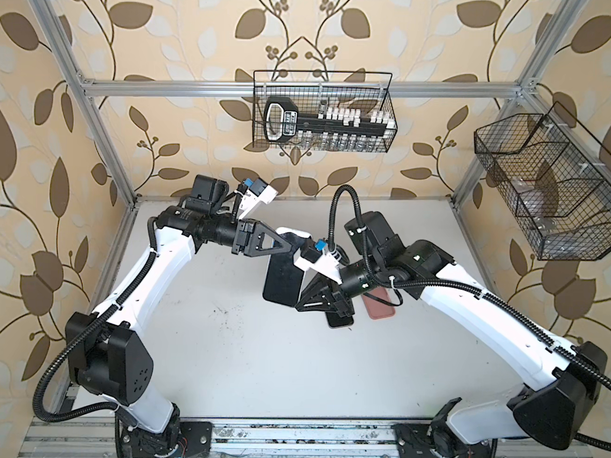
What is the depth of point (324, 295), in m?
0.613
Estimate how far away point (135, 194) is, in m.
1.265
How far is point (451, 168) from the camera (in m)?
1.159
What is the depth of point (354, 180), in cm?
120.2
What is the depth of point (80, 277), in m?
0.973
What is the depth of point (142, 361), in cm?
46.9
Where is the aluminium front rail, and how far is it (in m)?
(352, 448), 0.748 m
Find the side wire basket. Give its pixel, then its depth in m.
(528, 159), 0.879 m
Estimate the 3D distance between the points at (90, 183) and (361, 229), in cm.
85.2
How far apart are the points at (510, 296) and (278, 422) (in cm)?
75.4
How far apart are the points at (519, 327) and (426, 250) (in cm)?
15.3
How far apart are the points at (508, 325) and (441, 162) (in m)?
0.810
